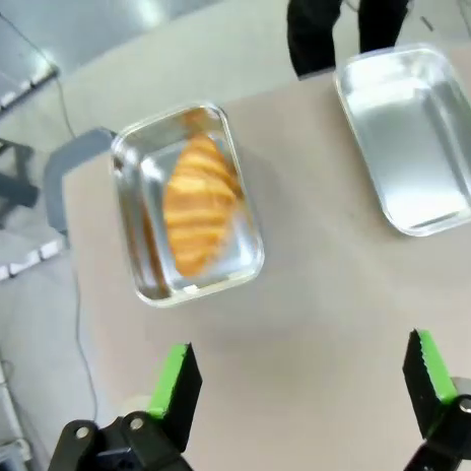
Is the small shallow rectangular stainless-steel tray near (433, 167) to the left or right of the bread in the image?
Right.
Would you say the bread is wider than 30 mm?
Yes.
